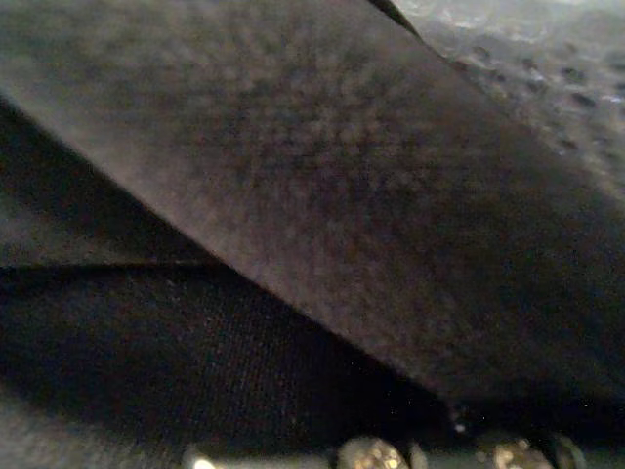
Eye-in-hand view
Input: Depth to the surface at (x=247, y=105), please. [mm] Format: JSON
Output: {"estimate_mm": 71}
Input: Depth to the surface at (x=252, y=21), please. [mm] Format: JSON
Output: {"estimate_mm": 71}
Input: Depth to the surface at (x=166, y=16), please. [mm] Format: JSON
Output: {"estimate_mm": 66}
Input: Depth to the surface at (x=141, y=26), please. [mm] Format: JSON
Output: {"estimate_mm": 68}
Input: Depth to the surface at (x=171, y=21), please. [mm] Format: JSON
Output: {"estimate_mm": 67}
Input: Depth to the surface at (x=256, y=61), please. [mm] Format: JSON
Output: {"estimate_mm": 71}
